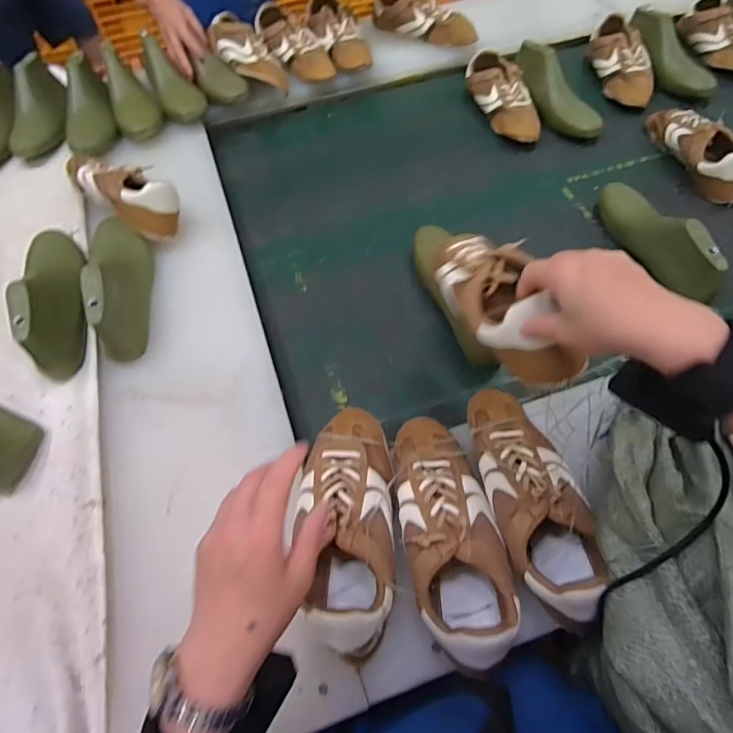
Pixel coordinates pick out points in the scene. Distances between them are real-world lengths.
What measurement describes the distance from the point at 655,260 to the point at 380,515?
60.2cm

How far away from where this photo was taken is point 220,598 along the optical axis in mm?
282

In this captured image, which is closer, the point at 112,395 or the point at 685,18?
the point at 112,395

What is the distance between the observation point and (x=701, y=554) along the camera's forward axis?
0.379 metres

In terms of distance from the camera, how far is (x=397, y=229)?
897 mm

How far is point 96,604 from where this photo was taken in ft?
1.662

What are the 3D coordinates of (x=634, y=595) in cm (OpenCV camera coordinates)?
(22.7, 19.4, 40.0)

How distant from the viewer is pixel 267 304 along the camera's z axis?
0.794 meters

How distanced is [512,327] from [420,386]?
294 mm

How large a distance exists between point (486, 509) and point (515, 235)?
56.0 centimetres

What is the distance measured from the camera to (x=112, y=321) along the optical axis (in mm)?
647

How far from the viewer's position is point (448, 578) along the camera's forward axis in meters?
0.513

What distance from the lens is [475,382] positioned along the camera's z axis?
2.200 feet

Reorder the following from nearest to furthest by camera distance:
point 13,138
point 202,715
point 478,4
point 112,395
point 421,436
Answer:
point 202,715
point 421,436
point 112,395
point 13,138
point 478,4

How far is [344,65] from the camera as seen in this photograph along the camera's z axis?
1.080 meters

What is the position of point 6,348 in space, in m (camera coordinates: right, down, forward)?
(-0.535, -0.026, 0.721)

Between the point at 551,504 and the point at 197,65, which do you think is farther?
the point at 197,65

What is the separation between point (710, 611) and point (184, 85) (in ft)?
3.898

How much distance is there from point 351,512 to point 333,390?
0.793 feet

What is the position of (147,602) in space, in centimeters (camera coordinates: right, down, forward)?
(-23.9, 25.9, 52.1)

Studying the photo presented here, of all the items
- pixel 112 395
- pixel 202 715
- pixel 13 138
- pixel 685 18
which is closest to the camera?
pixel 202 715

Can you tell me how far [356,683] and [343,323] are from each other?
492 millimetres

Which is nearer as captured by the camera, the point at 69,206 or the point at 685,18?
the point at 69,206
